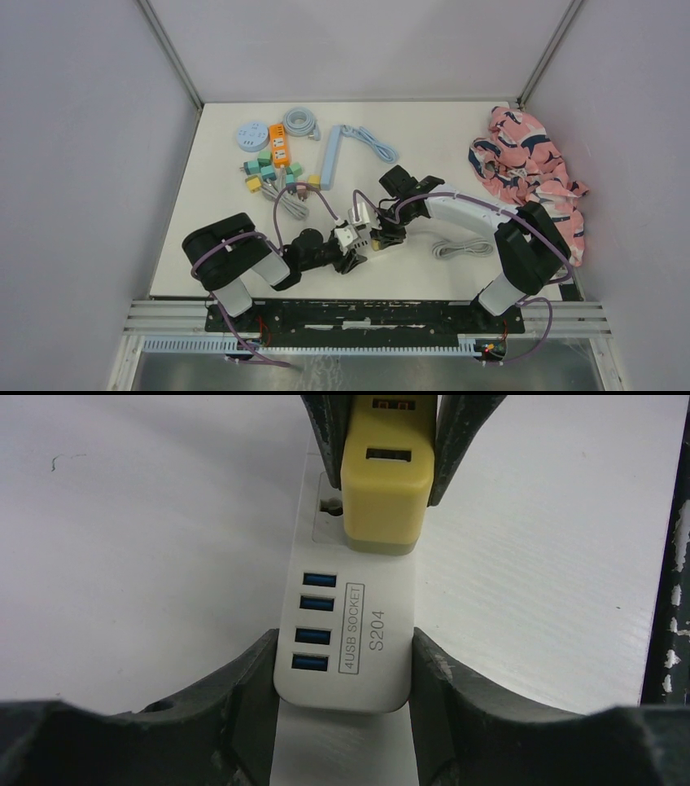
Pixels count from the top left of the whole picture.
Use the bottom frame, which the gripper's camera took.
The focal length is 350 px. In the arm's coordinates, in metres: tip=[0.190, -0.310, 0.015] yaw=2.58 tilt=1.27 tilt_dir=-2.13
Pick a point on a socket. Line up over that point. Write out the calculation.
Socket: at (346, 660)
Where the gripper would land: (345, 635)
Error right in the picture: about 0.000 m
Error up in the picture: about -0.015 m
Picture right, in the arm's axes = (cos(yaw), sin(yaw)) = (cos(2.58), sin(2.58)) = (-0.846, 0.533)
Picture up, in the arm's axes = (-sin(yaw), cos(yaw)) = (-0.533, -0.846)
Move = error right * picture right + error up * picture up = 0.000 * (-0.846, 0.533) + (-0.015) * (-0.533, -0.846) = (0.008, 0.013) m
New position = tip + move = (0.190, -0.310) + (0.008, 0.013) = (0.198, -0.297) m
Distance to move = sqrt(0.008^2 + 0.013^2) = 0.015 m
Lined up before the move (within 0.02 m)? 0.015 < 0.02, so yes
